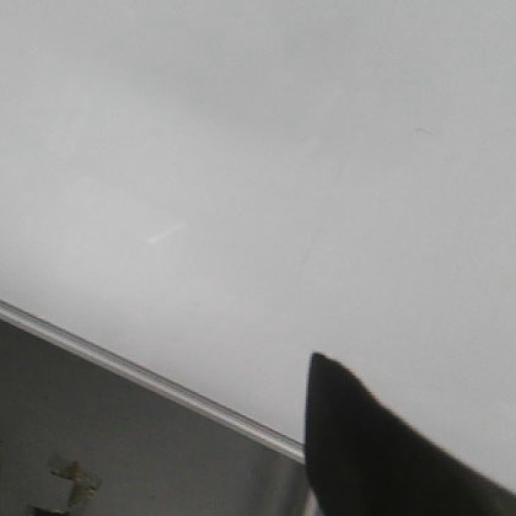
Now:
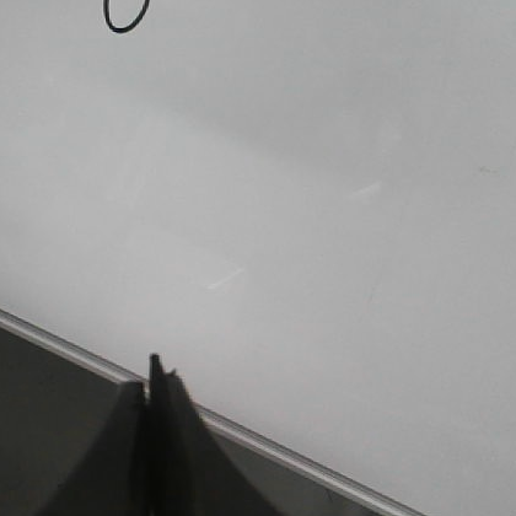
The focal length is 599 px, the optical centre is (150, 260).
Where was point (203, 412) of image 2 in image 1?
[137, 368]
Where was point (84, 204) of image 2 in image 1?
[12, 155]
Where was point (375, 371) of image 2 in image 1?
[305, 328]
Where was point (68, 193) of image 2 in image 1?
out of view
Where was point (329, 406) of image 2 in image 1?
[261, 361]
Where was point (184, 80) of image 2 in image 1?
[118, 24]
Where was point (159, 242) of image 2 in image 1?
[92, 197]
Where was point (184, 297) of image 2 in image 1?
[119, 254]
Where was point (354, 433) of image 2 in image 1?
[284, 387]
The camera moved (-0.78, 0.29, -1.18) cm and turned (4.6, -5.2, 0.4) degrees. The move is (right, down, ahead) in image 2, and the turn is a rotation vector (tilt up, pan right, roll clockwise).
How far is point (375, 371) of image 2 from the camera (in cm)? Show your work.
Match in image 1: (305, 328)
Lens distortion: small
With the camera's turn undone = (305, 328) rotated by (-4.6, 5.2, -0.4) degrees = (368, 379)
Parallax in y = 379 - 371 = 8 px, too small to triangulate
Depth ≈ 38.5 cm
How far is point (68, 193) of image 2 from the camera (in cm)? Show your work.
Match in image 1: out of view, so can't triangulate
Depth ≈ 41.4 cm
